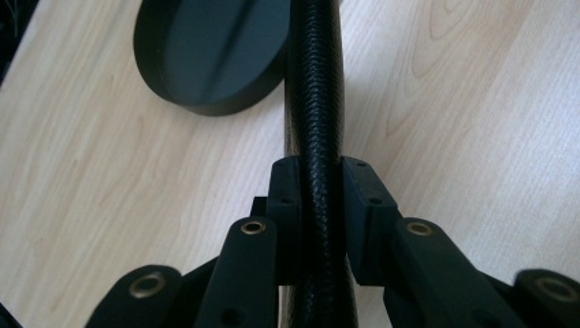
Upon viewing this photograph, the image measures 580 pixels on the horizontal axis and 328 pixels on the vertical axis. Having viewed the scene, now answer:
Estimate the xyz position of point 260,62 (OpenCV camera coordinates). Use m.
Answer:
(-0.025, -0.087, 0.252)

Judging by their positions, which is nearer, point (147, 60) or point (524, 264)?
point (524, 264)

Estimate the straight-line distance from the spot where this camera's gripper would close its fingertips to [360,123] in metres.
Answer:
0.12

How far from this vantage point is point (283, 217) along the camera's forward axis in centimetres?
7.7

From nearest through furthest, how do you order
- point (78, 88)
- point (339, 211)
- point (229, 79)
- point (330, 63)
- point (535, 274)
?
point (535, 274) → point (339, 211) → point (330, 63) → point (229, 79) → point (78, 88)

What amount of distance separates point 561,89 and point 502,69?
3.5cm

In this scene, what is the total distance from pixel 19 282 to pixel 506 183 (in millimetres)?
459

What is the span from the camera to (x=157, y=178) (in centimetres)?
27.5

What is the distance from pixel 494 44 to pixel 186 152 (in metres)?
0.25

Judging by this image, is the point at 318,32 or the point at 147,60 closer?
the point at 318,32

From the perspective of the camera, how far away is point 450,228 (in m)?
0.19

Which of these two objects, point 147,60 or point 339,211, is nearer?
point 339,211

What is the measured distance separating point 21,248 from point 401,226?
1.358 feet

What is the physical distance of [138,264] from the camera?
0.27 metres

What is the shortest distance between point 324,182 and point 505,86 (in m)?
0.17

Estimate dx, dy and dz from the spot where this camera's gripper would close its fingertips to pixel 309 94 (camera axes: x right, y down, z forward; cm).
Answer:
(-0.2, -3.4, 0.0)

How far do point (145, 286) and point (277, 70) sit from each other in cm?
19.9

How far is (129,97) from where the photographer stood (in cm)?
29.9

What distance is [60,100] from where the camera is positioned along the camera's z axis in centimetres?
33.3

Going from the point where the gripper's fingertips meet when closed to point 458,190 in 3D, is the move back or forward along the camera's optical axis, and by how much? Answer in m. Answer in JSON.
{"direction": "forward", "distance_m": 0.081}

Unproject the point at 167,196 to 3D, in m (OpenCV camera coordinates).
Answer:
(-0.111, 0.029, 0.269)

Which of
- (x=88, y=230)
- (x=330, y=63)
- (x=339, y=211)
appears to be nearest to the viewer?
(x=339, y=211)

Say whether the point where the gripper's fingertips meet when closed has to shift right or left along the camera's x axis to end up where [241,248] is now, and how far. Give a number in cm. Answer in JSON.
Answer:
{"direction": "left", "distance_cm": 2.0}

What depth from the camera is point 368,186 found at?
0.09 meters

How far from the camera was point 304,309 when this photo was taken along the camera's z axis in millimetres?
85

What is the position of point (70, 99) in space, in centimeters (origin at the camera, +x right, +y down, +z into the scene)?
(-24.5, -7.3, 32.8)

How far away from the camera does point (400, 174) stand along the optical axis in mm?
208
